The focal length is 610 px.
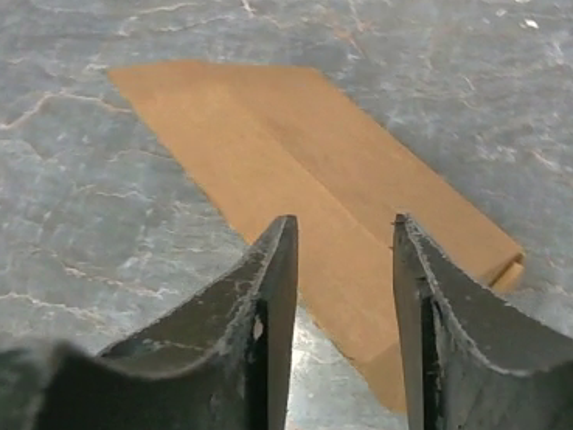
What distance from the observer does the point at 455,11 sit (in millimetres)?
422

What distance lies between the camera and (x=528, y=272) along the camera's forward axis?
13.73 inches

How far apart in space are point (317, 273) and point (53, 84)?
350mm

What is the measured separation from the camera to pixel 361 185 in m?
0.28

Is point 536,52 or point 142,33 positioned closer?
point 536,52

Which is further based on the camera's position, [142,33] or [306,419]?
[142,33]

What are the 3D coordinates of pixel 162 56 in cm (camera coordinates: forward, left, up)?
(47.6, 9.6, 12.4)

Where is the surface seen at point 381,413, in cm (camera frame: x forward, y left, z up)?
(34.5, -5.4, -11.0)

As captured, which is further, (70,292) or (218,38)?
(218,38)

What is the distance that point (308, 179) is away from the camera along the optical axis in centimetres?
26.7

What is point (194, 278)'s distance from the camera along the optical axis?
403 millimetres

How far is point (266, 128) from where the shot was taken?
11.25 inches

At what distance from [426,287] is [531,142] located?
1.023 feet

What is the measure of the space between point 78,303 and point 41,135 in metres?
0.14

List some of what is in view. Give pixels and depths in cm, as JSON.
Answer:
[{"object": "paper box", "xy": [278, 159], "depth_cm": 27.2}]

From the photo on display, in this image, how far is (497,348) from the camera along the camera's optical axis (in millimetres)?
74

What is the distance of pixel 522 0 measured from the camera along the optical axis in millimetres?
412

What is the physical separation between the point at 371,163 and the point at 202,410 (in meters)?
0.26
